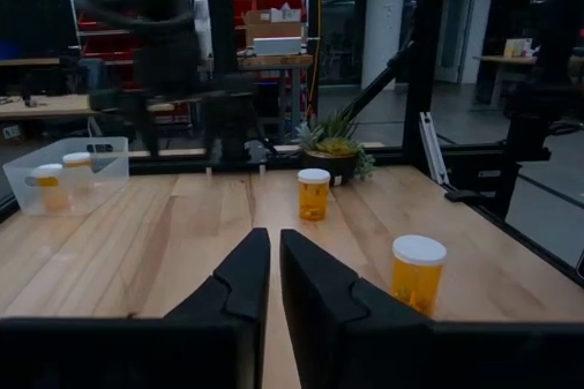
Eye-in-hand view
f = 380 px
will need to grip the white cap located at 419,251, how wide is it
a. 24 mm b. 90 mm c. 46 mm d. 174 mm
Answer: c
I'd like the distance from the camera to the white cap located at 419,251.
a. 479 mm b. 337 mm
Answer: b
